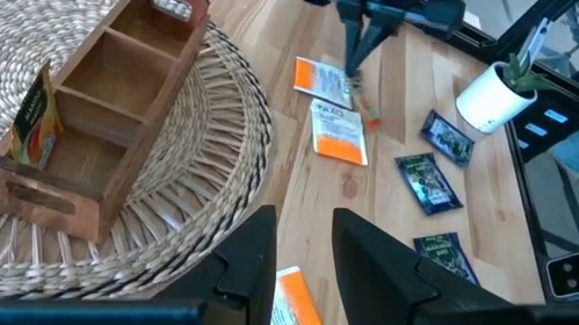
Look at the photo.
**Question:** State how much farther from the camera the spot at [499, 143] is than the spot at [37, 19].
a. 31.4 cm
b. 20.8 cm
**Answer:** b

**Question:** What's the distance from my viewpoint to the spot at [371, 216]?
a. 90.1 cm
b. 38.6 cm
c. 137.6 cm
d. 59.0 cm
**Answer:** b

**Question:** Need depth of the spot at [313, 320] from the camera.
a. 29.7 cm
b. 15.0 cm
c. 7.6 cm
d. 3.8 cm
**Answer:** a

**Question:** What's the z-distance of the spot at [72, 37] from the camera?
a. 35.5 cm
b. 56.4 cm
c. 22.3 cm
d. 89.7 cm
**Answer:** a

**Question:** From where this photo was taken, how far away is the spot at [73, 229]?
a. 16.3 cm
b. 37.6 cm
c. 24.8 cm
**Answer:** c

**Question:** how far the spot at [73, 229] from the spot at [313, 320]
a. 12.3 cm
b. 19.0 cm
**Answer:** b

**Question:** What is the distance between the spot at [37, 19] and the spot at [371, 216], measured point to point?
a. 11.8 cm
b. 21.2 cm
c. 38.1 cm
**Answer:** c

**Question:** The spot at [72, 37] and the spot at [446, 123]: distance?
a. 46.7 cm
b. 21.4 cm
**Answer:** a

